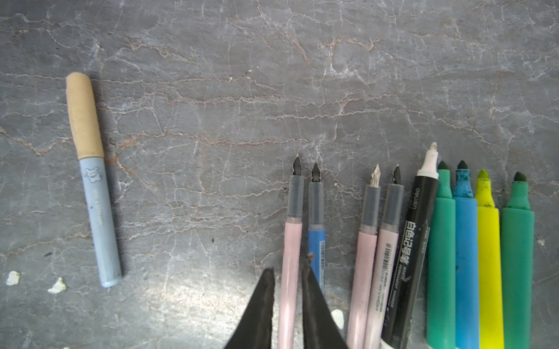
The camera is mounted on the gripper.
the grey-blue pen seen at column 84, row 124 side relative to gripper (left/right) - Left
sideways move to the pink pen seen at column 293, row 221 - Right: 0.007 m
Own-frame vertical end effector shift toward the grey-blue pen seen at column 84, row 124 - Up
